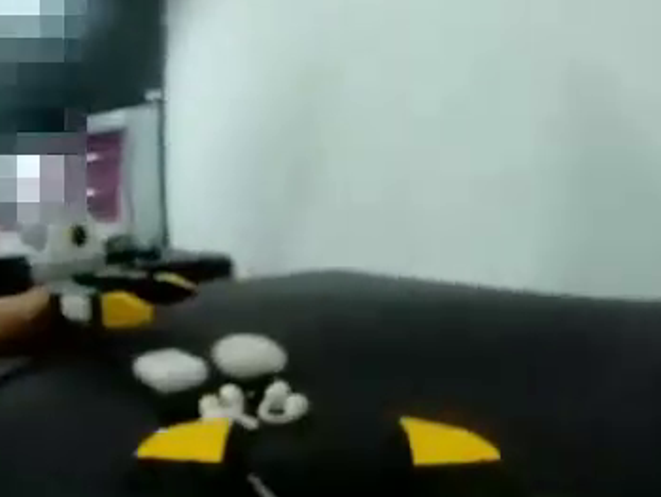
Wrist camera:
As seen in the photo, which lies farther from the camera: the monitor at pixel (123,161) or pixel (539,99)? the monitor at pixel (123,161)
